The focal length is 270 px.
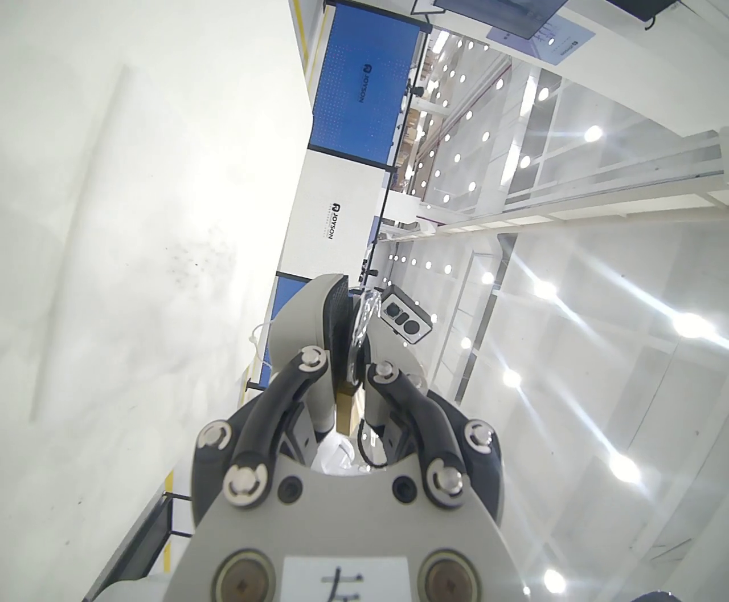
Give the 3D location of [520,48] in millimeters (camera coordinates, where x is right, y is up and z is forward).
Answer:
(1752, 2654, 2630)

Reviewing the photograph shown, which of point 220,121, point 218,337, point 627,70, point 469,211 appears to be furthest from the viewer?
point 469,211

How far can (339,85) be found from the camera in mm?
2785

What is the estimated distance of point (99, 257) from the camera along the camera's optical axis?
150 millimetres

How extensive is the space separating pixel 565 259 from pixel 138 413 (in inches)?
306.67

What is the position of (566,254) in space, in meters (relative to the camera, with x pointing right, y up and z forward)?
(4.880, 1.077, 6.071)

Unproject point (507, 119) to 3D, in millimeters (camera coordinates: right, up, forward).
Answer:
(3836, 4558, 6559)

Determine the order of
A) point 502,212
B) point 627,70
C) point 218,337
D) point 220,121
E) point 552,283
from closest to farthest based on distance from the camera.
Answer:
point 220,121 < point 218,337 < point 627,70 < point 552,283 < point 502,212

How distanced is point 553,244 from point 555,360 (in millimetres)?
2706

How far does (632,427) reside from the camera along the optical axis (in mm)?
4597

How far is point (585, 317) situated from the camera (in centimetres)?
557.7

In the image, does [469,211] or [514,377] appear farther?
[469,211]

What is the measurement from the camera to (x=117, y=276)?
168 millimetres

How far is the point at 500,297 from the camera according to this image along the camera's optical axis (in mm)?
7051

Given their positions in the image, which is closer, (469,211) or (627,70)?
(627,70)

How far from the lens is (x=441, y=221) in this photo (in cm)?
824.4

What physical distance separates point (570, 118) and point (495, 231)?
114.74 inches

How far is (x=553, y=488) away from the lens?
17.539 ft

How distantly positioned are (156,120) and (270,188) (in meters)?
0.271

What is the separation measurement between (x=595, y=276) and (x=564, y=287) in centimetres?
60.9

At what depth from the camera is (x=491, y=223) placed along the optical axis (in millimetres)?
7208

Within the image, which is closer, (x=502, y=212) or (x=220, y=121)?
(x=220, y=121)

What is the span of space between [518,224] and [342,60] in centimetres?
607.3
